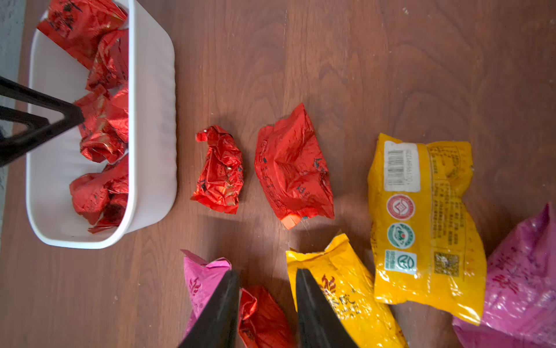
Which is closer to the gripper's fingertips, the shallow white plastic storage box at (56, 163) or the red crinkly foil tea bag at (290, 163)? Answer in JSON.
=> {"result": "red crinkly foil tea bag"}
So to get the white barcode label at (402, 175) to the shallow white plastic storage box at (56, 163), are we moving it closer to the camera or farther from the camera? Answer in JSON.
=> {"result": "farther"}
which side of the image does the white barcode label need to move toward to line up with the gripper? Answer in JSON.
=> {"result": "left"}
